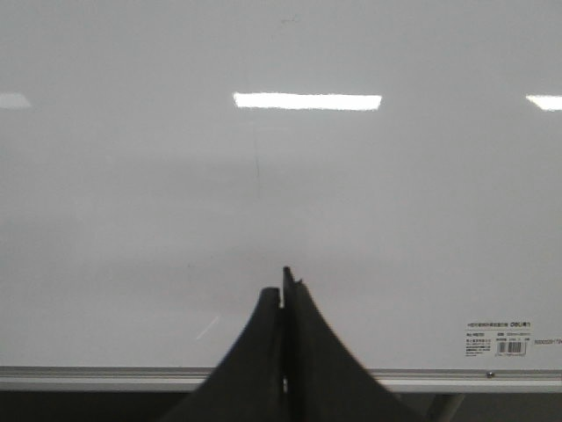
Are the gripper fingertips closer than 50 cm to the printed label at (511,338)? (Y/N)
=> Y
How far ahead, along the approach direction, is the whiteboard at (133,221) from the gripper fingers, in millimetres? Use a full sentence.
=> Moving straight along its axis, the tool tip reaches the level of the whiteboard at (133,221) after 184 mm.
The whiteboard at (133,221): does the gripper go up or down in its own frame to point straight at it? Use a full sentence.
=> To aim directly at the whiteboard at (133,221), the end effector must shift, in its own frame, down.
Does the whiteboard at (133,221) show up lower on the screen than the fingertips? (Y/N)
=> N.
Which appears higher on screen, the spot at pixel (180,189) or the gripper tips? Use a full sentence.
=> In the photo, the spot at pixel (180,189) appears higher than the gripper tips.
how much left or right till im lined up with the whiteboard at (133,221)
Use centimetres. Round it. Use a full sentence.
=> Compared with the fingertips, the whiteboard at (133,221) sits off to the side by 11 cm to the left.
